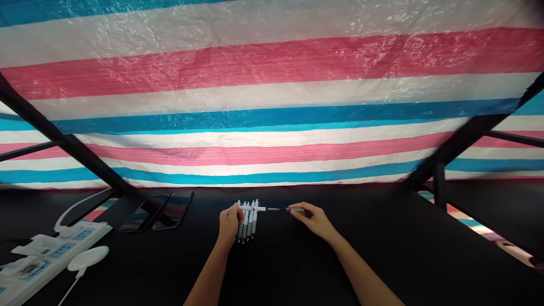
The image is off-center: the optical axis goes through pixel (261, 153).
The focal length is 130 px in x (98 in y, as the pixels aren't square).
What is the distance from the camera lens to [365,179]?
0.492 m

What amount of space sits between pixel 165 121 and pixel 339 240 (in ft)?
1.737

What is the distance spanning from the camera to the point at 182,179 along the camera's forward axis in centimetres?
47.4

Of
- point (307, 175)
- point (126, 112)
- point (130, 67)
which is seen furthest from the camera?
point (307, 175)

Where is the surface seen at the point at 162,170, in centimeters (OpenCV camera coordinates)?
(-32.5, 7.3, 44.0)

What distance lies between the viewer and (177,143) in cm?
38.0

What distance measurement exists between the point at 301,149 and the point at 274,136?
9.1 centimetres

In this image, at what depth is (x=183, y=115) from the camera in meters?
0.301

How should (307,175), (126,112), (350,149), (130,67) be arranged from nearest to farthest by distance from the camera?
(130,67) → (126,112) → (350,149) → (307,175)

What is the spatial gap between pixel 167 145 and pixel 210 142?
5.08 inches

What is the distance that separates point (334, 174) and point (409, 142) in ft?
0.764

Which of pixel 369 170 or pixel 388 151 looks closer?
pixel 388 151

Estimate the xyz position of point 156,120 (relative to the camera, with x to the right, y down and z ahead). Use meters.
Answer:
(-0.246, -0.101, 0.314)

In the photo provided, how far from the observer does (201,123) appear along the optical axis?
0.305 metres

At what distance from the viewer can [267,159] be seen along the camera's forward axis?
376mm

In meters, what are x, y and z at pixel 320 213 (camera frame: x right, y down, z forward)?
(0.148, 0.200, 0.336)

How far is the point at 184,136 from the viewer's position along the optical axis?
364mm

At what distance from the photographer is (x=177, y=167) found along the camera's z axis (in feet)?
1.387

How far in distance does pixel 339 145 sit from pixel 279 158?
168 mm

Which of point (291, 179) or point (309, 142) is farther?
point (291, 179)

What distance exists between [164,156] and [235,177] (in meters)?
0.224

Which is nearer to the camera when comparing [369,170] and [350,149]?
[350,149]

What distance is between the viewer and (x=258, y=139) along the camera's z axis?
0.343m
